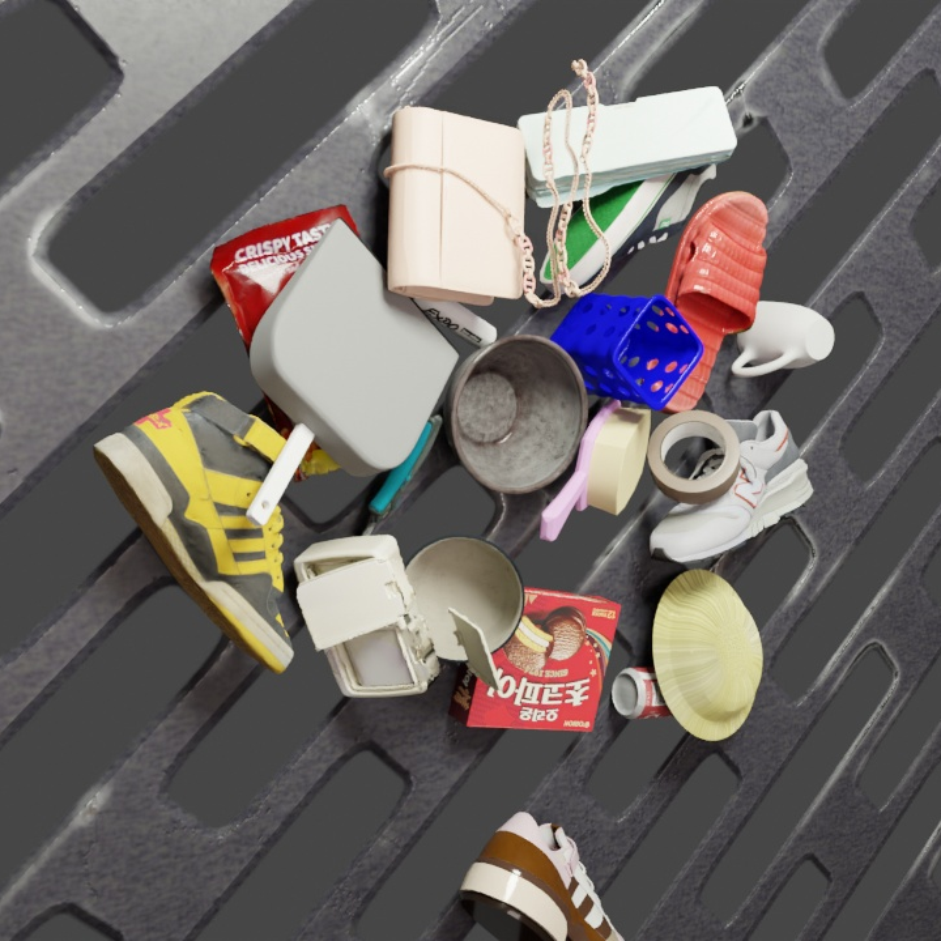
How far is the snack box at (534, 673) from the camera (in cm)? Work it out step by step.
Edges: (458, 674), (607, 674)
Real span parallel to the image plane ≈ 14.8 cm
Span in pixels = 607 - 458 = 149 px
Focal length ≈ 1200 px
Distance = focal length × real span / span in pixels = 1200 × 14.8 / 149 = 119.2 cm
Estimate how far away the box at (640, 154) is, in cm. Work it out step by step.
Edges: (527, 164), (735, 130)
Real span parallel to the image plane ≈ 19.2 cm
Span in pixels = √((735 - 527)² + (164 - 130)²) = 211 px
Distance = focal length × real span / span in pixels = 1200 × 19.2 / 211 = 109.2 cm
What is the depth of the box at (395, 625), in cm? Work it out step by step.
Edges: (299, 608), (523, 608)
Real span parallel to the image plane ≈ 18.8 cm
Span in pixels = 523 - 299 = 224 px
Distance = focal length × real span / span in pixels = 1200 × 18.8 / 224 = 100.7 cm
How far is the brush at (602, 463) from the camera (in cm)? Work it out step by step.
Edges: (618, 402), (544, 540)
Real span parallel to the image plane ≈ 14.7 cm
Span in pixels = √((618 - 544)² + (540 - 402)²) = 157 px
Distance = focal length × real span / span in pixels = 1200 × 14.7 / 157 = 112.4 cm
